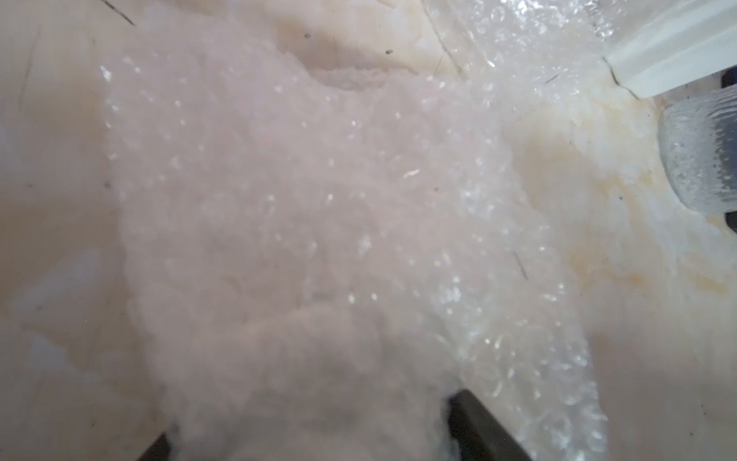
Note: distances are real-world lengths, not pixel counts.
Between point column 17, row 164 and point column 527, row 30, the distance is 8.4 in.
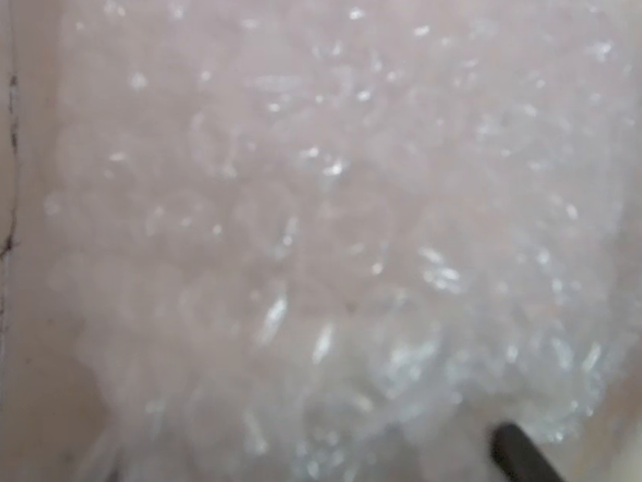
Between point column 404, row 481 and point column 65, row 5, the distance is 4.3 in.
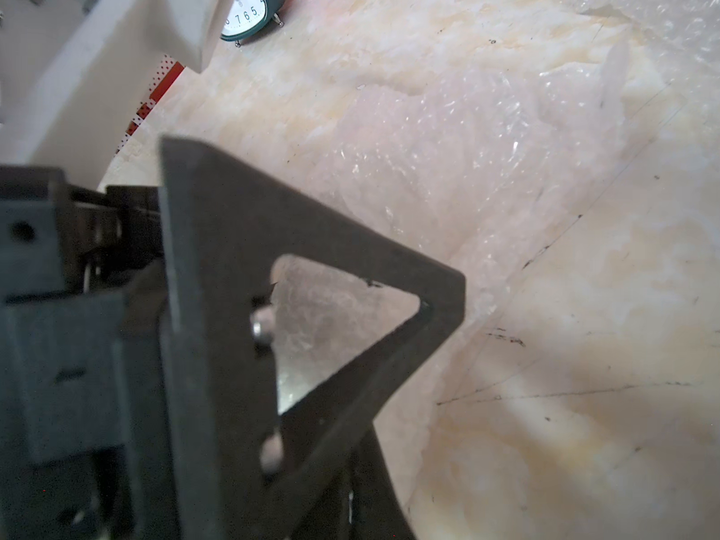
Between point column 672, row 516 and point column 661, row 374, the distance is 1.8 in.
